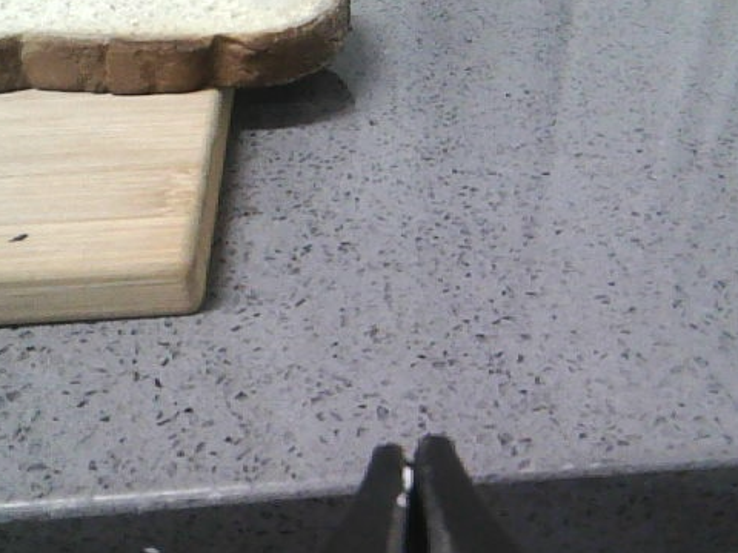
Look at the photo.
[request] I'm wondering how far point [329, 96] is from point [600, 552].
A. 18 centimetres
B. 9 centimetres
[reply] A
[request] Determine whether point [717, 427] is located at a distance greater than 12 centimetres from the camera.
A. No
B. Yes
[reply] B
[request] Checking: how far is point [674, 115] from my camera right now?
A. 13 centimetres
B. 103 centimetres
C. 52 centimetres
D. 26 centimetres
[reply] D
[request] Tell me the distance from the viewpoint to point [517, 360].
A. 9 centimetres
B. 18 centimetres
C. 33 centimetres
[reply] B
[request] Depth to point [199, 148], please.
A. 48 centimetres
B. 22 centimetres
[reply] B
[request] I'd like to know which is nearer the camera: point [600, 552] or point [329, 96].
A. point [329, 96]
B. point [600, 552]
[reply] B
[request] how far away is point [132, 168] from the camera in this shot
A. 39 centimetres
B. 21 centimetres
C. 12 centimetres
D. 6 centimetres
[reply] B
